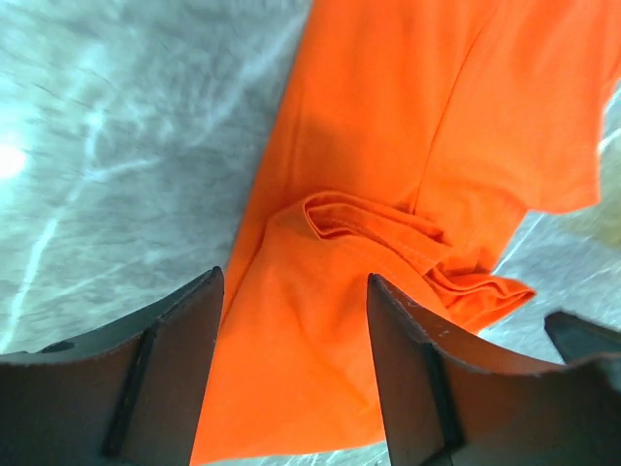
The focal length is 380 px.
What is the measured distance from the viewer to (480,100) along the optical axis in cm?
19.6

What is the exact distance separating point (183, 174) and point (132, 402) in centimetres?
10.8

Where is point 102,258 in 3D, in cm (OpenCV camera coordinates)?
(-9.1, 1.0, 16.6)

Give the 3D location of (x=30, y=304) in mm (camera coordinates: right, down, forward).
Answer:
(-120, 30, 162)

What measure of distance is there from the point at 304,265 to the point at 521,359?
130 mm

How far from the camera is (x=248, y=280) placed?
19.4cm

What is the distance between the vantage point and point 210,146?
0.16 meters

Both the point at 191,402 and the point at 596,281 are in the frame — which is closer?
the point at 191,402

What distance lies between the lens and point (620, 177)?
329mm

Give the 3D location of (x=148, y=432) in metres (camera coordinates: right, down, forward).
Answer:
(-0.036, 0.044, 0.084)

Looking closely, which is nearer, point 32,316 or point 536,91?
point 32,316

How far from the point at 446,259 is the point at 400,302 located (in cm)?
15.2

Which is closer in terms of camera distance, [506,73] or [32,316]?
[32,316]

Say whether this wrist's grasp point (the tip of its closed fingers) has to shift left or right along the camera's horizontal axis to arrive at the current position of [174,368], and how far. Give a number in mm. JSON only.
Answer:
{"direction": "left", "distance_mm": 29}

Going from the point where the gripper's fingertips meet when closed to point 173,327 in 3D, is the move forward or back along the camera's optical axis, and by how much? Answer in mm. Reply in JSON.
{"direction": "back", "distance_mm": 53}

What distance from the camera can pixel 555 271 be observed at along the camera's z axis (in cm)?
36.4

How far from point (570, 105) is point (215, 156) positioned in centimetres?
20.6

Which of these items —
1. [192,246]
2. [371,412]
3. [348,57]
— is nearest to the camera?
[348,57]

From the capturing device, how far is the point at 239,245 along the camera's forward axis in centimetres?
19.0

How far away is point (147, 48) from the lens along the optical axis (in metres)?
0.14

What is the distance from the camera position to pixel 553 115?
221 millimetres

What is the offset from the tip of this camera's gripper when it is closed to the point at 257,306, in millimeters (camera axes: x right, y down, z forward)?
(-21, 20, 51)

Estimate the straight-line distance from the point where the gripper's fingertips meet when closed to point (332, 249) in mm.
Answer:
47

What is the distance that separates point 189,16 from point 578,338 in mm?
271

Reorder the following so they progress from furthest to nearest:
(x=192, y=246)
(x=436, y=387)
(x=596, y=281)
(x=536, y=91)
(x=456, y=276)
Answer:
1. (x=596, y=281)
2. (x=456, y=276)
3. (x=536, y=91)
4. (x=192, y=246)
5. (x=436, y=387)

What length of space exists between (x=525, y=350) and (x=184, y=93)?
449mm

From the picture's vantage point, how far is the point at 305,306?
20.3cm
